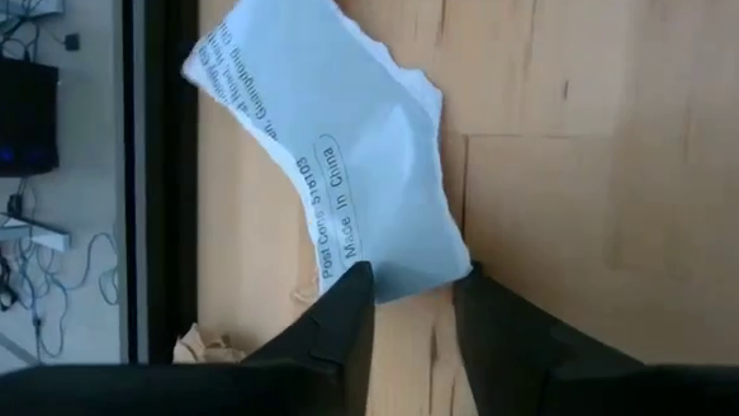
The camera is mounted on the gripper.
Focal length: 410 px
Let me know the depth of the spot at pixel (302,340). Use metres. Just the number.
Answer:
0.065
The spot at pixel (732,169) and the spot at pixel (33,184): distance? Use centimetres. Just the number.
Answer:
259.8
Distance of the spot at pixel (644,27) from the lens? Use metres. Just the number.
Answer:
0.080
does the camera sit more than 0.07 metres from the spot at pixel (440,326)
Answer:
Yes
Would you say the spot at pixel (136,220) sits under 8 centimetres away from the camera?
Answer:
No
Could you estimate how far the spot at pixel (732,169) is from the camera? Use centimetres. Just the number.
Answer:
7.4
